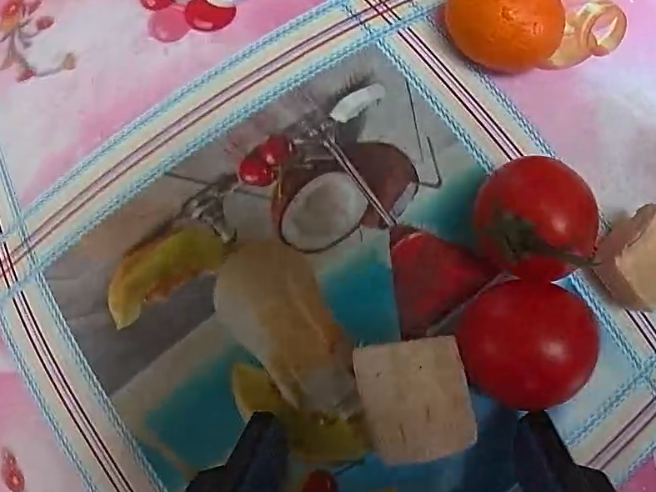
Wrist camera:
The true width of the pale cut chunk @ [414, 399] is 2.3 centimeters.
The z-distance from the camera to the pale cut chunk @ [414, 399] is 10.7 centimeters.
